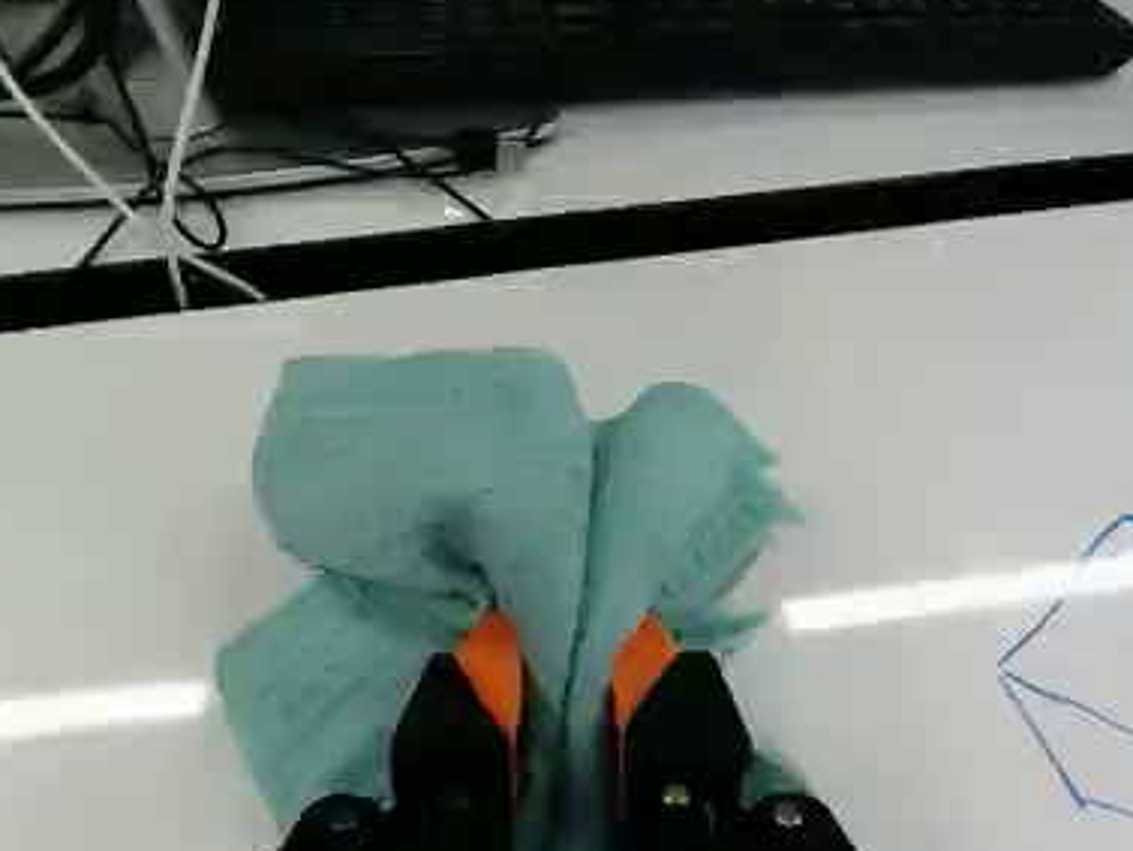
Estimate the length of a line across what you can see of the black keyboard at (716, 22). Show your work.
Actual span ≈ 42.9 cm
Endpoints: (220, 31), (1118, 16)
Span in pixels = √((1118 - 220)² + (31 - 16)²) = 898 px
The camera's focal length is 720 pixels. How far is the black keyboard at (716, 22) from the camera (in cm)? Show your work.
Depth = focal length × actual span / span in pixels = 720 × 42.9 / 898 = 34.4 cm
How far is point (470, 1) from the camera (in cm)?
33.8
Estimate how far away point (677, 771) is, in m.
0.122
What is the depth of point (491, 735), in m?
0.123
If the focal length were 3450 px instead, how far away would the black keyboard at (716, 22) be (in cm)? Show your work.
Depth = focal length × actual span / span in pixels = 3450 × 42.9 / 898 = 164.8 cm
